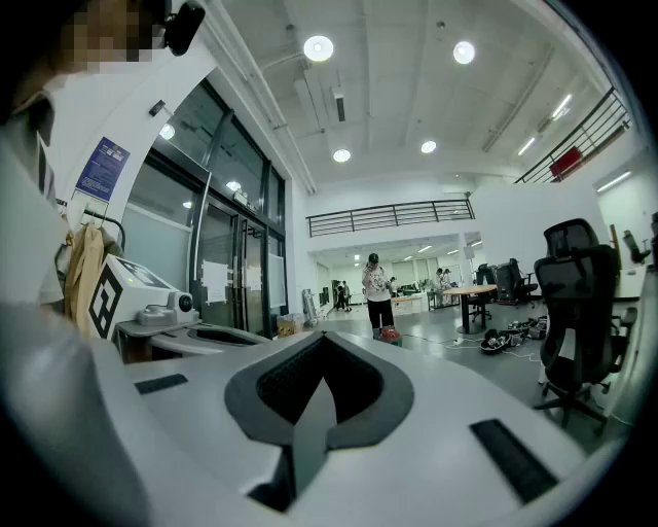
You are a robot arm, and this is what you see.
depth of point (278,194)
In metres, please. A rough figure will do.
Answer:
4.5 m
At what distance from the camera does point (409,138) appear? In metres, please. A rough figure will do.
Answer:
4.3 m
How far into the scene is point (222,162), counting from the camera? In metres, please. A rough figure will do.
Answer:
2.2 m
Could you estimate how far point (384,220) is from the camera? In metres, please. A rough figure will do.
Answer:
5.1 m
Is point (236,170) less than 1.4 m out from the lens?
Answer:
no
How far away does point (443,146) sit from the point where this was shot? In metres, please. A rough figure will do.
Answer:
4.3 m
